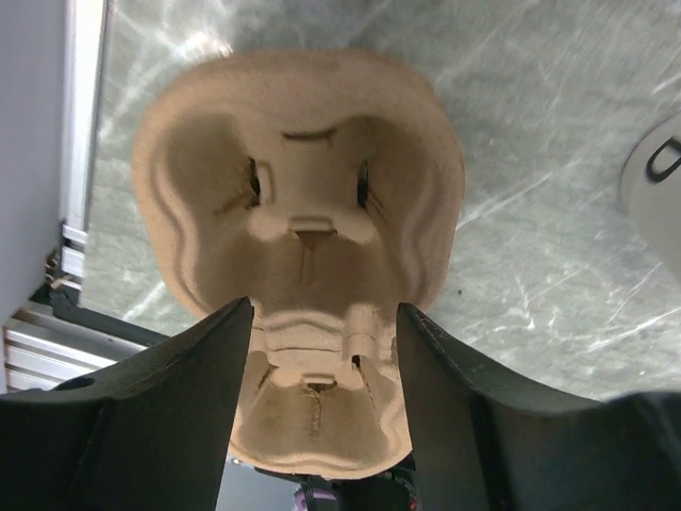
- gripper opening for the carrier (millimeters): 105
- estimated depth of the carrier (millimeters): 180
